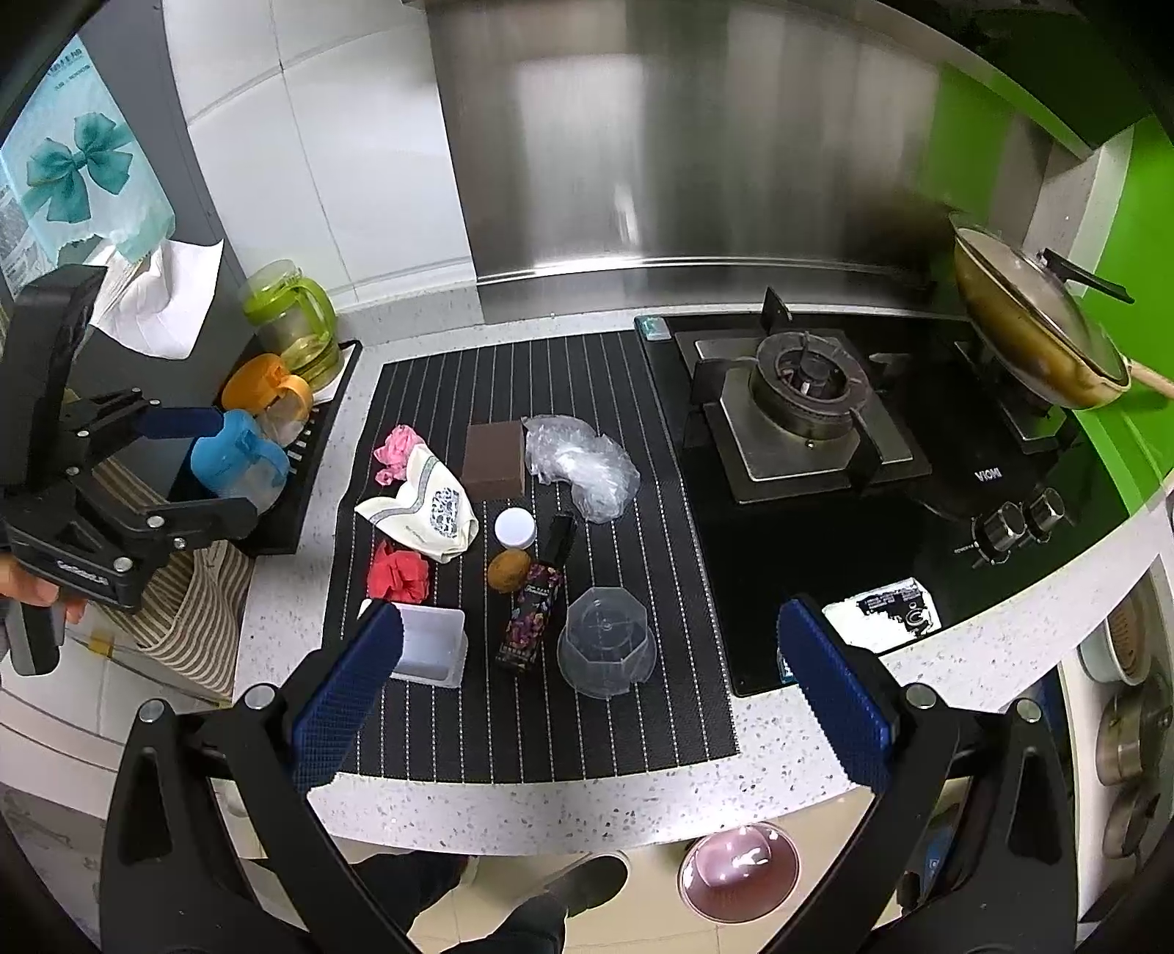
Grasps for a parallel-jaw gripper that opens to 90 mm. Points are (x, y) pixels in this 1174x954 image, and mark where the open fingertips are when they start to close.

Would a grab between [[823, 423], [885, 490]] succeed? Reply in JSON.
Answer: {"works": false, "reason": "blocked"}

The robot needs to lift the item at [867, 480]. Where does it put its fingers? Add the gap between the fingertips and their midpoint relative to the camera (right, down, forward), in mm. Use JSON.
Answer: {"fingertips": [[836, 418], [874, 496]], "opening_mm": 85, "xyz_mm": [228, -18, 337]}

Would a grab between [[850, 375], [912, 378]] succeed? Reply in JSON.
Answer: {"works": true}

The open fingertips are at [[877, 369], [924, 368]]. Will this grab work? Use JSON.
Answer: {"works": false, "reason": "finger_hits_object"}

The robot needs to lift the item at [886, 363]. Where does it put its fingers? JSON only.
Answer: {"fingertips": [[856, 374], [906, 377]]}

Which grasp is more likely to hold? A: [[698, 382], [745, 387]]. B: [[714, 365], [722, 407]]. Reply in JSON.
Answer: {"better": "B", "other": "finger_hits_object"}

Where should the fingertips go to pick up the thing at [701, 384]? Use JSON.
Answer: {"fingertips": [[682, 390], [761, 379]]}

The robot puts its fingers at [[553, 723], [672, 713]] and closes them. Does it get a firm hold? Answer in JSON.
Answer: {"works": false, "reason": "misses"}

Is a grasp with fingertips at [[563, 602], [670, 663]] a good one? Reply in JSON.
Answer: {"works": true}

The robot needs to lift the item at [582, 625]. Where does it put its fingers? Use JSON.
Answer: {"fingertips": [[550, 655], [664, 646]]}

